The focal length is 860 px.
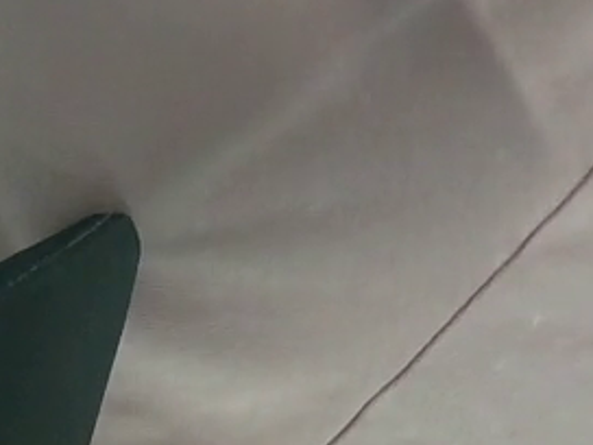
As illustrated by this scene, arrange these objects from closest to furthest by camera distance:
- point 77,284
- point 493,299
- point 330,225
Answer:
point 77,284 → point 330,225 → point 493,299

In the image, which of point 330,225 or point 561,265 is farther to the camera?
point 561,265

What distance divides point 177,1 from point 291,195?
0.139ft

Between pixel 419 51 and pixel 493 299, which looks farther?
pixel 493 299

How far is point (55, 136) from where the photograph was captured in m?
0.142

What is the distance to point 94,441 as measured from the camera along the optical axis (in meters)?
0.177

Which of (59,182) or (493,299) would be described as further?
(493,299)

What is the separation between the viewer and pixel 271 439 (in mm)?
189

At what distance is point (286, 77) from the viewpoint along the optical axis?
0.485ft

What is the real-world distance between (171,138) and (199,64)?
1.4 centimetres

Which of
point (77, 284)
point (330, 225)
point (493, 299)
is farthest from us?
point (493, 299)

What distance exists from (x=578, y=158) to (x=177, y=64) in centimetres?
8.5

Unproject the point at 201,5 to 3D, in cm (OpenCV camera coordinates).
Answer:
(-1.5, -3.5, 13.8)

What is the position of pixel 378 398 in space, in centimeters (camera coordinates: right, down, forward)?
(1.8, 3.8, 19.1)

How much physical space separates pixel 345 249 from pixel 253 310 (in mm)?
21

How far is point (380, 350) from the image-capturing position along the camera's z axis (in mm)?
185

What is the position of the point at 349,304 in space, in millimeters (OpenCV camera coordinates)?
(11, 16, 176)

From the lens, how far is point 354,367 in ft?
0.608

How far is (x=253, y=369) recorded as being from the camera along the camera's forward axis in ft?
0.585

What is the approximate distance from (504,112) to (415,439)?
0.082 meters

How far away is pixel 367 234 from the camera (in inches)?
6.65

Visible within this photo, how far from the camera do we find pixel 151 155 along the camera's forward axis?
149 millimetres
